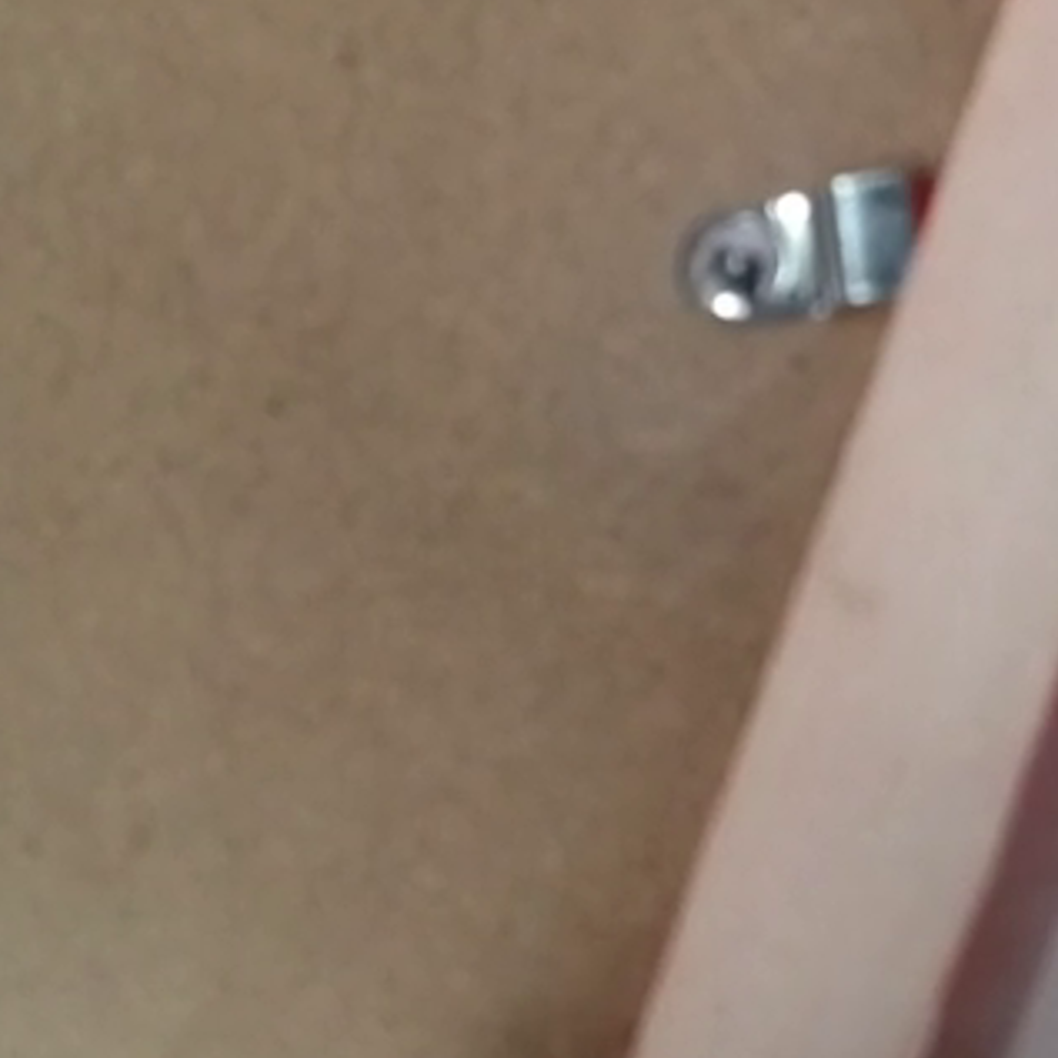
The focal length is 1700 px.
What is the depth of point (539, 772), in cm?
10.7
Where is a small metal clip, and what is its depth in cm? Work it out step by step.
Location: (812, 255)
Edge pixels: (681, 281), (918, 225)
Span in the image = sqrt((918 - 681)^2 + (281 - 225)^2) = 244 px
Physical span: about 1.6 cm
Depth = focal length * physical span / span in the image = 1700 * 1.6 / 244 = 11.1 cm
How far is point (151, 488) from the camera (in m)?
0.115
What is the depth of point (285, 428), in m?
0.113
